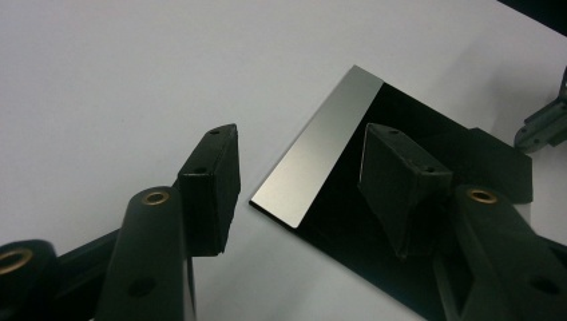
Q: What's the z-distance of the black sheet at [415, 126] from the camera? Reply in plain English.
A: I'd say 8.8 inches.
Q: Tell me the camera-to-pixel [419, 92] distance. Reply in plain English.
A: It's roughly 10.0 inches from the lens.
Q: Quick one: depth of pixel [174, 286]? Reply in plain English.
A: It's 2.0 inches away.
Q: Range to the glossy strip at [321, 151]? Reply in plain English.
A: I'd estimate 7.5 inches.
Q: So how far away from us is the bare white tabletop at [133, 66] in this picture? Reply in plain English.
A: It's about 7.8 inches away.
